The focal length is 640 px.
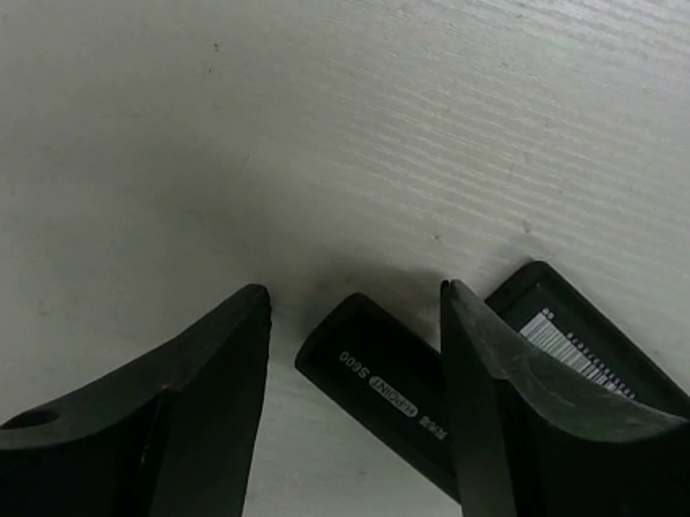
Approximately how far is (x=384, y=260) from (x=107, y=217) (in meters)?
0.063

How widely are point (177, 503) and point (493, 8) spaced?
0.360ft

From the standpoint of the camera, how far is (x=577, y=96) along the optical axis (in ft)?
0.452

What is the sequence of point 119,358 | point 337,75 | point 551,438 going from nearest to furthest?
point 551,438, point 337,75, point 119,358

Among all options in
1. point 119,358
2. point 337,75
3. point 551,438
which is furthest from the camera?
point 119,358

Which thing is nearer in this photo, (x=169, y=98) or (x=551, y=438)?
(x=551, y=438)

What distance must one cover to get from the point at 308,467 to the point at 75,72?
0.361 feet

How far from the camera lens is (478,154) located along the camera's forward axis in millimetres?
142

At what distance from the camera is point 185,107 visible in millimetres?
137

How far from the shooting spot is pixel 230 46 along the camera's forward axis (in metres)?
0.133

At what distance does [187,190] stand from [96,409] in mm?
72

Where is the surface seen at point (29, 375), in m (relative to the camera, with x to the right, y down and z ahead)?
(-0.075, 0.028, 0.158)

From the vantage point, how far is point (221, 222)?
0.480 ft

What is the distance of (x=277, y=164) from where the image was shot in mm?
142

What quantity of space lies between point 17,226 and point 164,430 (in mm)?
90

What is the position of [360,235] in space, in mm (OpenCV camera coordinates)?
(4, -5, 148)

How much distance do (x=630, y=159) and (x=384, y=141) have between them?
0.188 ft

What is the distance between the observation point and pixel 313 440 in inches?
6.57

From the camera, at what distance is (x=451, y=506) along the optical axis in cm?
17.5

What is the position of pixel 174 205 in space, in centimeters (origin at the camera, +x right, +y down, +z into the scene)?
(-3.8, -1.2, 14.5)

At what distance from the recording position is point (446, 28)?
13.2 centimetres

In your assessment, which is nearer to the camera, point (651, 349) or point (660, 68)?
point (660, 68)

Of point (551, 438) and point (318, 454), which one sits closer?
point (551, 438)
